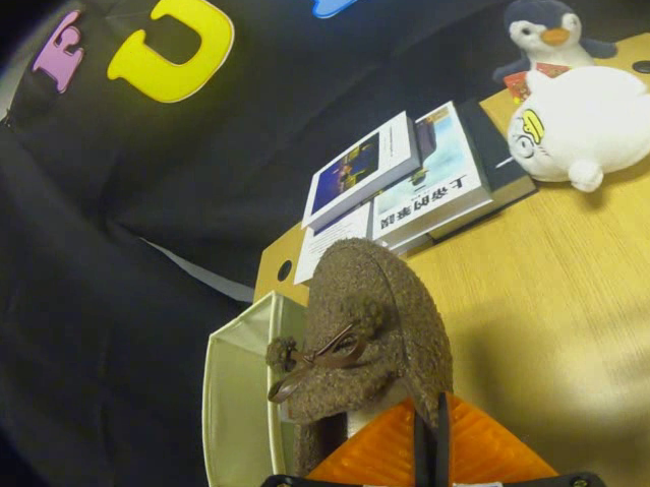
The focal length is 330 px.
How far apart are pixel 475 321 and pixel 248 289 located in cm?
99.8

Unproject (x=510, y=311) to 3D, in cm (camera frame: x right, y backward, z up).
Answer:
(18.9, -30.0, -8.1)

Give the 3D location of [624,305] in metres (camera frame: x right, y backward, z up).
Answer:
(0.259, -0.203, -0.061)

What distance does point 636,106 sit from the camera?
0.654ft

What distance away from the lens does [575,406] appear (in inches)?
7.73

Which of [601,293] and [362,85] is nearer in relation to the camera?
[601,293]

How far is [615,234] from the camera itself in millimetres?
238

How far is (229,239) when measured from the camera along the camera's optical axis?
1019mm

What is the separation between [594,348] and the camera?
0.683ft

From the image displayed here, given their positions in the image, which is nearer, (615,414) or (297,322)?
(615,414)

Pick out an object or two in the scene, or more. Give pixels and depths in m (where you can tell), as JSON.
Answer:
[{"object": "cream storage box", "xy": [238, 398], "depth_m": 0.432}, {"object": "penguin plush", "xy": [550, 32], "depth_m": 0.258}, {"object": "white plush toy", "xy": [586, 128], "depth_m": 0.240}, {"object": "brown fuzzy shoe", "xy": [380, 329]}]

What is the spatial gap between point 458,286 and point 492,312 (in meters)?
0.064

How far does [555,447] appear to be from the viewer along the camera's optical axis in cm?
18.9

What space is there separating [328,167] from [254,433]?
0.540 m

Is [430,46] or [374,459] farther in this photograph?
[430,46]

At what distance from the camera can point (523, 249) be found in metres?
0.322

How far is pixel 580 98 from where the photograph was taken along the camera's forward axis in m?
0.242

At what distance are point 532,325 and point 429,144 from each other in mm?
333
